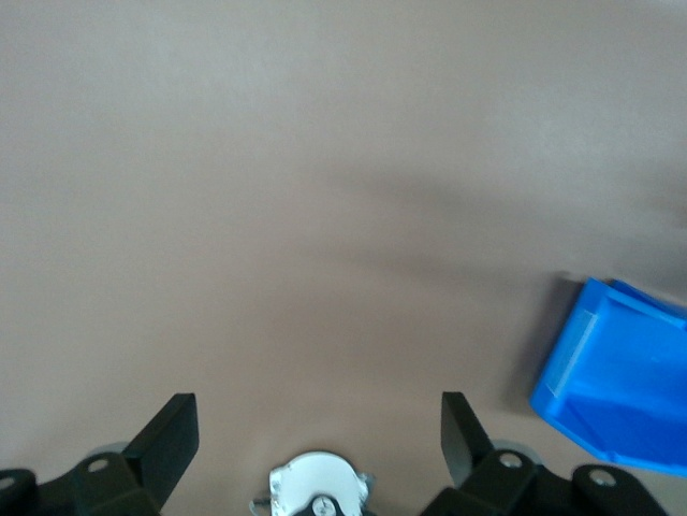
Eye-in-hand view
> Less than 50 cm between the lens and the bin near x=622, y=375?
No.
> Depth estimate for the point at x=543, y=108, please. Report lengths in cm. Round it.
60 cm.
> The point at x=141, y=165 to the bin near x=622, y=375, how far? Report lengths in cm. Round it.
90 cm.
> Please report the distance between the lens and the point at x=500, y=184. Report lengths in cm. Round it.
64 cm.
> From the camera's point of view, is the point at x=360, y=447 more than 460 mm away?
Yes.
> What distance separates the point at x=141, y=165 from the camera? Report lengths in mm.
617 mm.
